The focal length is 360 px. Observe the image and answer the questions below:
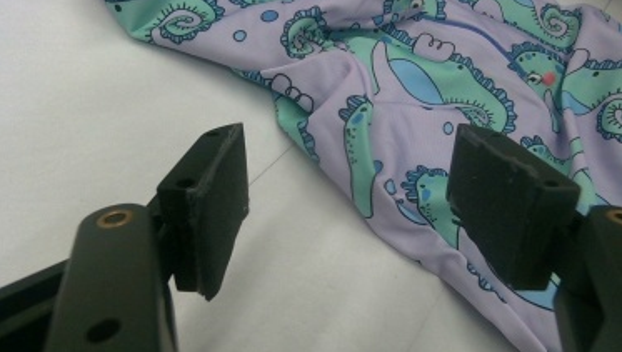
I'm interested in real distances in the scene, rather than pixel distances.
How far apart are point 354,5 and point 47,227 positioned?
170 millimetres

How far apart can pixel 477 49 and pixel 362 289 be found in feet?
0.490

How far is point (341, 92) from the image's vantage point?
0.502 ft

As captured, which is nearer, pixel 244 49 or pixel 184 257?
pixel 184 257

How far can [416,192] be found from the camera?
14.5cm

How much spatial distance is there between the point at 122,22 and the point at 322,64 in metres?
0.094

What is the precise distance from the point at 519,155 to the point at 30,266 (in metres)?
0.155

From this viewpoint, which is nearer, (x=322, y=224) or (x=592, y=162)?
(x=322, y=224)

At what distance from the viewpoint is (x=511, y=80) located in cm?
20.3

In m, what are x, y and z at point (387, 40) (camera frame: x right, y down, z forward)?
(0.043, -0.075, 0.201)

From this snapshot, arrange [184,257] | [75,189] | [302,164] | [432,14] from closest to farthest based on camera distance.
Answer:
1. [184,257]
2. [75,189]
3. [302,164]
4. [432,14]

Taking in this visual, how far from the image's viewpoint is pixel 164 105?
0.164 meters

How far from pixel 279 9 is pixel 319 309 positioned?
140mm

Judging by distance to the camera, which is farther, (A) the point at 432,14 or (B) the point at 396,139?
(A) the point at 432,14

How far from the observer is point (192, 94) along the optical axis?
17.0cm

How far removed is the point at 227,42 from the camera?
17.2 centimetres

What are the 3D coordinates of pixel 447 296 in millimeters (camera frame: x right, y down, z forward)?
(59, 52, 153)

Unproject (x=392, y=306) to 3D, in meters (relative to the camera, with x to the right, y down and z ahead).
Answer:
(0.034, 0.053, 0.146)

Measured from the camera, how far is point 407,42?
204mm

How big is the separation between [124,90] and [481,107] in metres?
0.183

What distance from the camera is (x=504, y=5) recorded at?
0.763 ft

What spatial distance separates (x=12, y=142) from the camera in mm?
142

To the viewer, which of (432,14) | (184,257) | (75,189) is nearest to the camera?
(184,257)
